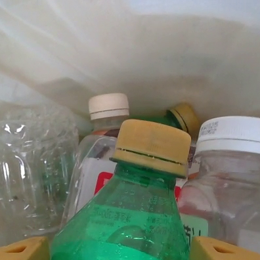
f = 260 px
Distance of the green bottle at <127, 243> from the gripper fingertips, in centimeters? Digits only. 0.8
